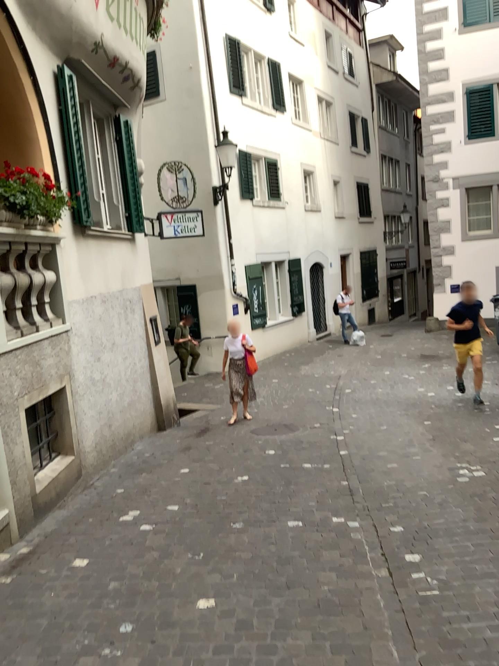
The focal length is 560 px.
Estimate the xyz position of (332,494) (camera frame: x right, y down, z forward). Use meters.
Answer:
(0.70, 1.39, 4.76)

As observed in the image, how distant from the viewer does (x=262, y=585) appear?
324 cm

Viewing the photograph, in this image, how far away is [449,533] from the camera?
378 centimetres

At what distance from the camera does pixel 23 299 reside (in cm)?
459

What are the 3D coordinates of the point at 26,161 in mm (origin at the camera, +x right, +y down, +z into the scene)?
(-2010, -1518, 4980)

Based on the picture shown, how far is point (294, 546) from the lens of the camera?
148 inches

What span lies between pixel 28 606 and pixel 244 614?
1214 mm

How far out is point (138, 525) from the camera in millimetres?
4246

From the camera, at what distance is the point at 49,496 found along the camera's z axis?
4836 millimetres

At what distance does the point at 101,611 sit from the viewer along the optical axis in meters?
3.01

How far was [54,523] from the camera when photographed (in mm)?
4367

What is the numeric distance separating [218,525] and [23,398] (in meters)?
1.84

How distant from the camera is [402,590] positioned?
10.1ft

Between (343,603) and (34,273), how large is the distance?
3.48 meters

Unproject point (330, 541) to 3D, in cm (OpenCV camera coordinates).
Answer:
(55, 144, 382)
